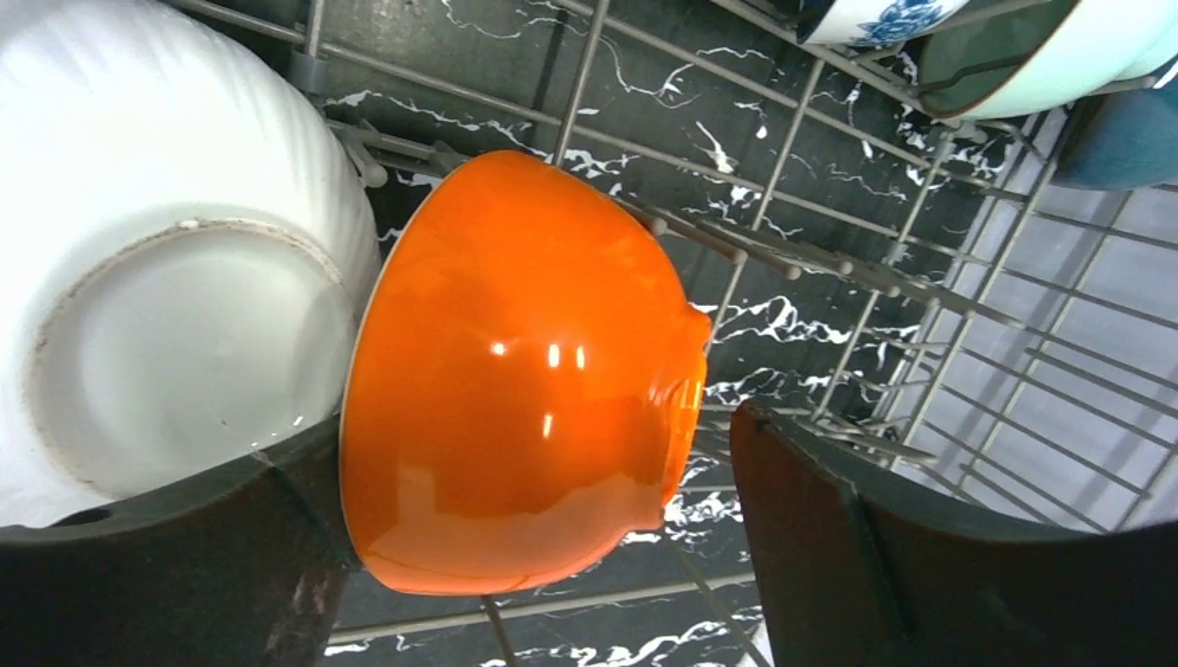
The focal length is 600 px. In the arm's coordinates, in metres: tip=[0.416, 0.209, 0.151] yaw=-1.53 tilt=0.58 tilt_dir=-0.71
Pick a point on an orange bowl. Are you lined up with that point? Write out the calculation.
Orange bowl: pixel (525, 382)
Spot straight below the gripper: (558, 410)
Error right in the picture ≈ -0.015 m
Error up in the picture ≈ 0.024 m
Picture right, in the arm's axes = (cos(yaw), sin(yaw)) = (cos(-1.53), sin(-1.53)) = (0.041, -0.999)
Picture up, in the arm's axes = (-sin(yaw), cos(yaw)) = (0.999, 0.041)
Move = error right · picture right + error up · picture up = -0.015 · (0.041, -0.999) + 0.024 · (0.999, 0.041) = (0.023, 0.016) m
New position = tip + move = (0.416, 0.209) + (0.023, 0.016) = (0.439, 0.225) m
Distance to move = √(0.023² + 0.016²) = 0.028 m
Lined up (within 0.02 m)? 0.028 ≥ 0.02, so no
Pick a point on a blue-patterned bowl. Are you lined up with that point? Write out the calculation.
Blue-patterned bowl: pixel (860, 31)
Spot straight below the gripper: (558, 410)
Error right in the picture ≈ 0.128 m
Error up in the picture ≈ 0.086 m
Picture right, in the arm's axes = (cos(yaw), sin(yaw)) = (cos(-1.53), sin(-1.53)) = (0.041, -0.999)
Picture up, in the arm's axes = (-sin(yaw), cos(yaw)) = (0.999, 0.041)
Move = error right · picture right + error up · picture up = 0.128 · (0.041, -0.999) + 0.086 · (0.999, 0.041) = (0.091, -0.124) m
New position = tip + move = (0.416, 0.209) + (0.091, -0.124) = (0.507, 0.085) m
Distance to move = √(0.091² + (-0.124)²) = 0.154 m
Lined up (within 0.02 m)? 0.154 ≥ 0.02, so no
